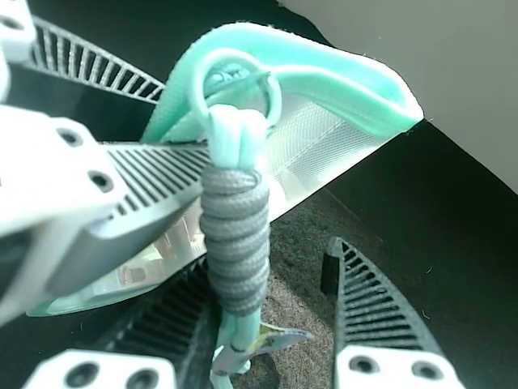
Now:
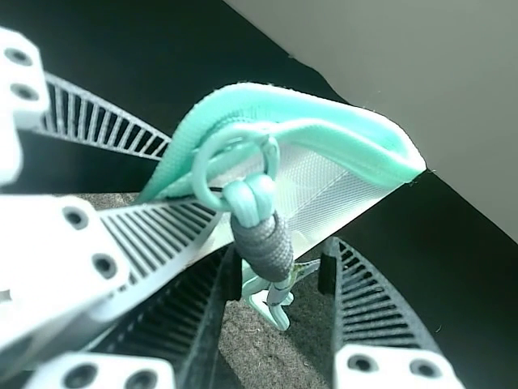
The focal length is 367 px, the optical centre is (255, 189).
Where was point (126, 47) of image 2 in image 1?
out of view
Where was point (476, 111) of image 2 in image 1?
[452, 30]
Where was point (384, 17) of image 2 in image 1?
out of view
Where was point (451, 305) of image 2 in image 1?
[429, 229]
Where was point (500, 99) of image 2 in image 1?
[475, 15]
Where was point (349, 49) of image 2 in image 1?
out of view
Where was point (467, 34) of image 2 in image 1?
out of view
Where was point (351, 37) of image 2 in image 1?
out of view
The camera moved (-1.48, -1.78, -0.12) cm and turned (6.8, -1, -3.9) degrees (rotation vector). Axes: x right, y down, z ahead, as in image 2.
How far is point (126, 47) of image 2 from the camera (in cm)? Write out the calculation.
Match in image 1: out of view, so can't triangulate
Depth ≈ 48.6 cm
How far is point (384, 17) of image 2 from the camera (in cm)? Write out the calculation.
Match in image 1: out of view, so can't triangulate
Depth ≈ 37.4 cm
